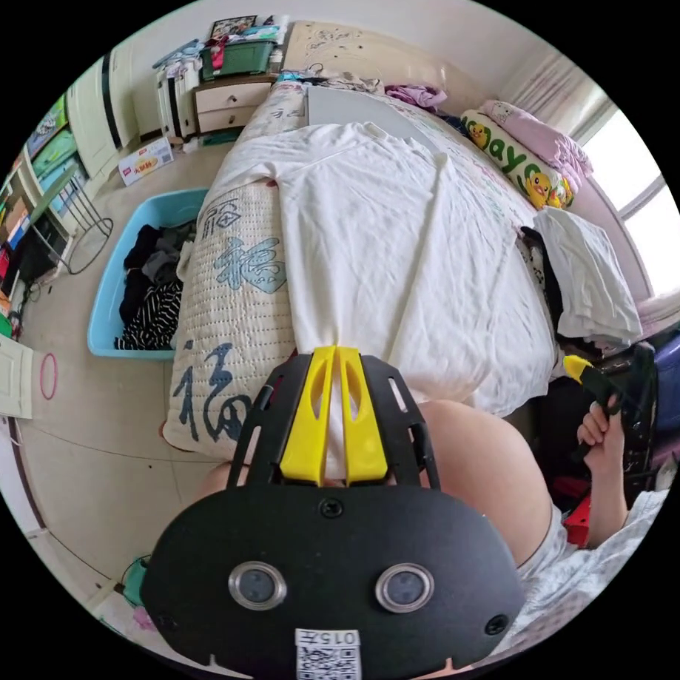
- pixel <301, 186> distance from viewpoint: 28.1 cm
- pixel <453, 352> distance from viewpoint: 25.1 cm
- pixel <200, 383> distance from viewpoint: 18.5 cm
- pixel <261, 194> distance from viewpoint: 28.0 cm
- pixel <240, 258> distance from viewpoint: 23.3 cm
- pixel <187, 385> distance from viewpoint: 18.7 cm
